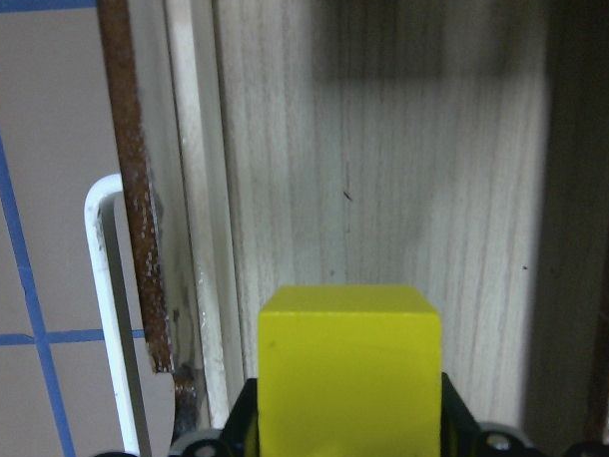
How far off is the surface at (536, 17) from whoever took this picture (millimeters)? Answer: Estimated at 194 millimeters.
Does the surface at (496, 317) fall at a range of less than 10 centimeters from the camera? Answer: Nope.
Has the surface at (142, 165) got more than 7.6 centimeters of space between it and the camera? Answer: Yep.
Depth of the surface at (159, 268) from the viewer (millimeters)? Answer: Depth: 153 millimeters.
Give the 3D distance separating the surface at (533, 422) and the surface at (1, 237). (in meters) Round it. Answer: It's about 0.38 meters.
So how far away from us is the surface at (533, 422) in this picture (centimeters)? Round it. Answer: 25 centimeters.
